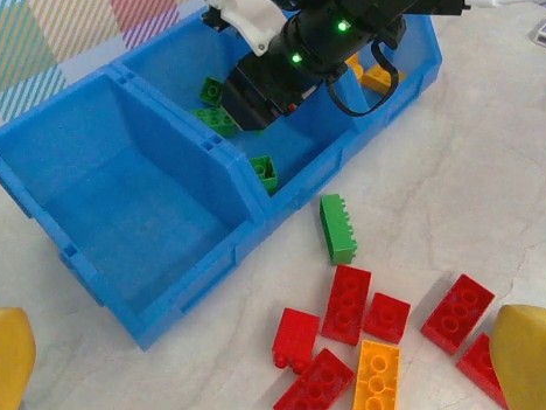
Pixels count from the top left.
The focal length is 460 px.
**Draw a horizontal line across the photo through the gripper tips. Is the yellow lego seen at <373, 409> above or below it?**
below

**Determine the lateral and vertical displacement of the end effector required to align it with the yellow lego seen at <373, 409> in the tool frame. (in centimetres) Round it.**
9 centimetres to the right / 26 centimetres down

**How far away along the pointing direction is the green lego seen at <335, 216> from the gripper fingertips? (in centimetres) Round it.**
~31 centimetres

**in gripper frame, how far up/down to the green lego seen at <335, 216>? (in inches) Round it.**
7 inches down

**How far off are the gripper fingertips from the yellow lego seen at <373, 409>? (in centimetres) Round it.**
~32 centimetres

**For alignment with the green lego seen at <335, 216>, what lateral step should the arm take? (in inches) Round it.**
3 inches to the right

